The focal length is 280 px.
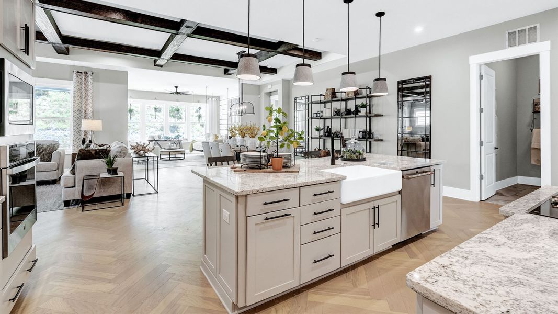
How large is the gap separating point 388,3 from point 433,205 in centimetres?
265

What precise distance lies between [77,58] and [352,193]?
24.6ft

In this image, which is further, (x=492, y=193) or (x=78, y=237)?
(x=492, y=193)

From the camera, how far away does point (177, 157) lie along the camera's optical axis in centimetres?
1155

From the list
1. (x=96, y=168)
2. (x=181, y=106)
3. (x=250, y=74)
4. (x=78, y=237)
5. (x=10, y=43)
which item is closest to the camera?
(x=10, y=43)

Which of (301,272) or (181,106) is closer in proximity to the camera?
(301,272)

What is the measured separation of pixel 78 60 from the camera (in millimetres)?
6664

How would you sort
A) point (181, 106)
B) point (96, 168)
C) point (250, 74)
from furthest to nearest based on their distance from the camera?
point (181, 106)
point (96, 168)
point (250, 74)

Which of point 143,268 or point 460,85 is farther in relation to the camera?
point 460,85

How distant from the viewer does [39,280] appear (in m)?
2.22

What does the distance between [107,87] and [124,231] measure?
5825mm

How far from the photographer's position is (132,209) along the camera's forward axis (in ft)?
13.8

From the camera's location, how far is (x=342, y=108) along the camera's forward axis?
6949 mm

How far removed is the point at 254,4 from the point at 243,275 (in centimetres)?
340

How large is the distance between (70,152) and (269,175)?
7.65 m

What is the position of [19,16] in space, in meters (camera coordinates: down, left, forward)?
(-0.93, 1.73, 1.83)

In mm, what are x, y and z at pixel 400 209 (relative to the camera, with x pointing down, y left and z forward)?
(527, -1217, 2764)

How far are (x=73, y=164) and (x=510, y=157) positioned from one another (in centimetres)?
862

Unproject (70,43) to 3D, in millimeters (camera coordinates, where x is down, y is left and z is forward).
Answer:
(-2391, 4396, 5816)

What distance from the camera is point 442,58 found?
16.3ft

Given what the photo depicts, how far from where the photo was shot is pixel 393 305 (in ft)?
6.44

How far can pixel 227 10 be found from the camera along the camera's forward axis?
153 inches

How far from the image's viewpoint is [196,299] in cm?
202
